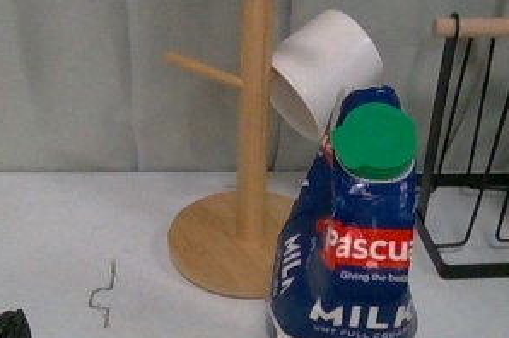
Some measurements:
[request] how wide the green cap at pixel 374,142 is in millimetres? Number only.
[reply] 32
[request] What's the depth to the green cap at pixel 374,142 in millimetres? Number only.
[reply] 261
